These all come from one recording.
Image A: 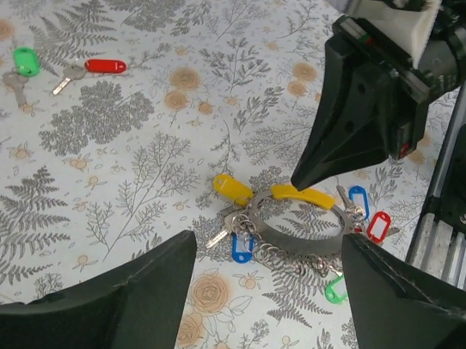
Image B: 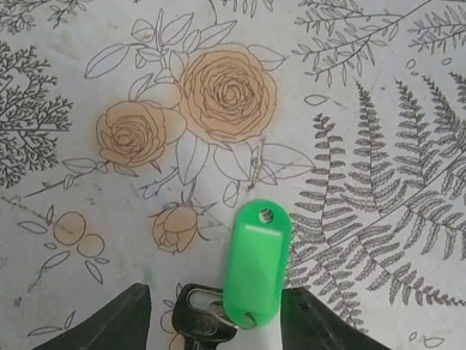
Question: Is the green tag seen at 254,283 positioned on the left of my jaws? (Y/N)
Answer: N

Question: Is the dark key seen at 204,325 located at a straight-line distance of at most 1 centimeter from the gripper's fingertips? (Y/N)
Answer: N

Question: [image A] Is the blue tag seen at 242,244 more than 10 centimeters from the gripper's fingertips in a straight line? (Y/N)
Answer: Y

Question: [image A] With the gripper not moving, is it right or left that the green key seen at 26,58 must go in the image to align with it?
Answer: right

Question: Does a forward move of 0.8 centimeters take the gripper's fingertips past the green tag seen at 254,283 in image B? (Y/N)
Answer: N

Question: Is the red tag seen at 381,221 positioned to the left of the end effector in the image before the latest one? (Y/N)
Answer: N

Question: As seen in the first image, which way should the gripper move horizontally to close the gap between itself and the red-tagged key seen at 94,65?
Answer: left

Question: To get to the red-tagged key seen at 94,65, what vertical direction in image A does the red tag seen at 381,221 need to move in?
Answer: up

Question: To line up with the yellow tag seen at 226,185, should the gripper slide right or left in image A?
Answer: left

